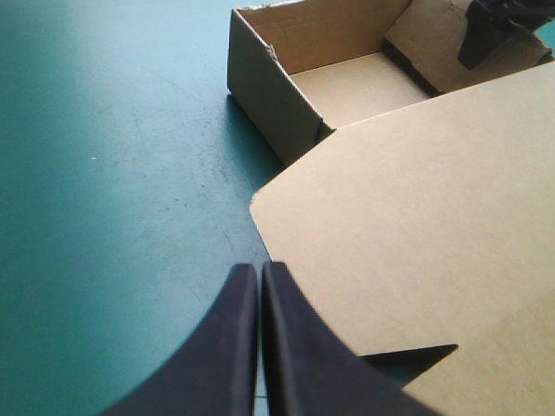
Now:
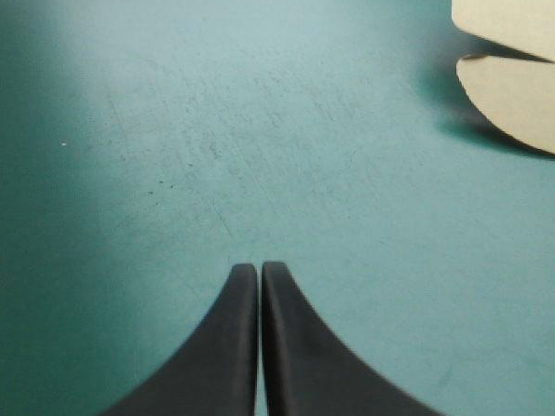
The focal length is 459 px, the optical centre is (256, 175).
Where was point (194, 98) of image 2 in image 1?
[209, 122]
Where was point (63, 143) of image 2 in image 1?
[93, 157]
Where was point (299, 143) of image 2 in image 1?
hidden
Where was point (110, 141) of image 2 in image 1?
[133, 158]
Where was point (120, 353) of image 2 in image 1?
[137, 348]
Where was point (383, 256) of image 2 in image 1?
hidden
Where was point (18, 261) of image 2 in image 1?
[53, 263]
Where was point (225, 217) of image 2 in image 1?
[230, 236]
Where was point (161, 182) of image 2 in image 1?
[177, 200]
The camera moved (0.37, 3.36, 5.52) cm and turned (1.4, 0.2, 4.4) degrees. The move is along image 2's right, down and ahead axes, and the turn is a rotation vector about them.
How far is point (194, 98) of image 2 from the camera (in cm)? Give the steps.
Match in image 1: (209, 122)
Lens distortion: small
With the camera's turn undone = (209, 122) rotated by (-1.4, -0.2, -4.4) degrees = (204, 137)
Shift in y = 137 - 98 = 39 px
Pixels from centre = 137 - 175 = -38 px
Depth = (focal length * move down - pixels from centre * move ahead) / shift = (459 * 3.36 - (-38) * 5.52) / 39 = (1542.24 - (-209.76)) / 39 = 1752 / 39 = 44.9 cm
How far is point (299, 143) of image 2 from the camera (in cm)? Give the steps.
Match in image 1: hidden, so can't triangulate
Depth: about 41.2 cm
